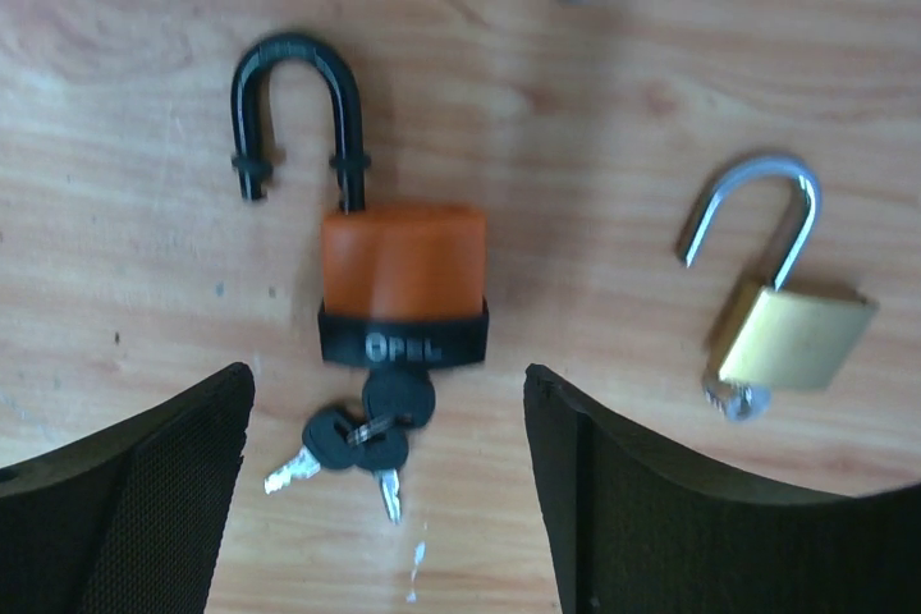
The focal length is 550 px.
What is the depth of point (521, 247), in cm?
15.9
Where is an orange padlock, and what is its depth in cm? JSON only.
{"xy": [402, 316], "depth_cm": 14.4}
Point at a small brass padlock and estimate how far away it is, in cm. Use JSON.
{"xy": [789, 331], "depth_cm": 16.0}
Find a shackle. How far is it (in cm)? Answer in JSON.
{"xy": [289, 45], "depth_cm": 12.6}
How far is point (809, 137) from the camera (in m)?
0.142
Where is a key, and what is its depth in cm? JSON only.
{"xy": [398, 390], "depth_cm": 16.5}
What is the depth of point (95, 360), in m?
0.181
